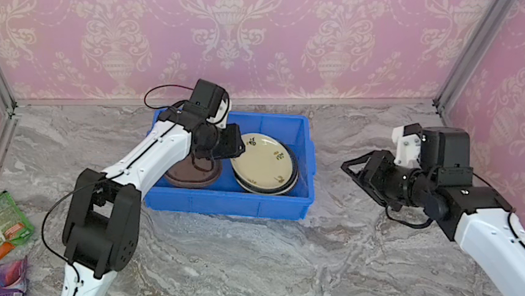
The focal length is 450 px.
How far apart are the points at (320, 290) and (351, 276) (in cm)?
7.0
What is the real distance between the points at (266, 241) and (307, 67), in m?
0.478
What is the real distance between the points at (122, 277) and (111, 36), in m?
0.571
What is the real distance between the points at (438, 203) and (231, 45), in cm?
65.8
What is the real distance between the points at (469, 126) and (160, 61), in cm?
81.5
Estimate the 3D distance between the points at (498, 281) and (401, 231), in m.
0.473
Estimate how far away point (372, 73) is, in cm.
120.7
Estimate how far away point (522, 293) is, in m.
0.487
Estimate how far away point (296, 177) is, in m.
1.045
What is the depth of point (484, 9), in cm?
104.5
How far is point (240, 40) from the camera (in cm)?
112.0
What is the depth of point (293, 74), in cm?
120.5
